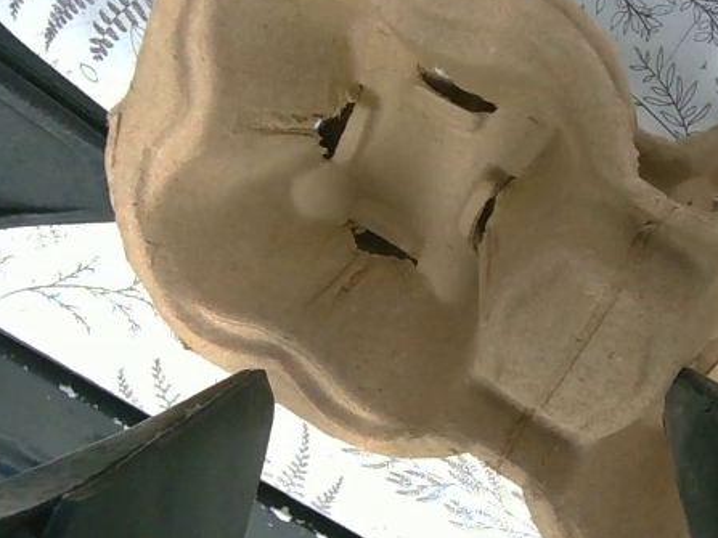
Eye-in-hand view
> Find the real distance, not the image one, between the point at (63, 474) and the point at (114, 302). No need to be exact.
23 cm
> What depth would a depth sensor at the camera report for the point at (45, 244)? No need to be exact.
32 cm
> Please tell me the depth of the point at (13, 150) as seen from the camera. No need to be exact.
16 cm
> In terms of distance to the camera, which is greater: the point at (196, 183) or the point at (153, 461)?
The point at (196, 183)
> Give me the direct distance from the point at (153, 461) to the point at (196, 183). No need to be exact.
7 cm
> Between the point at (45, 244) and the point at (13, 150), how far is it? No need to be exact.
17 cm
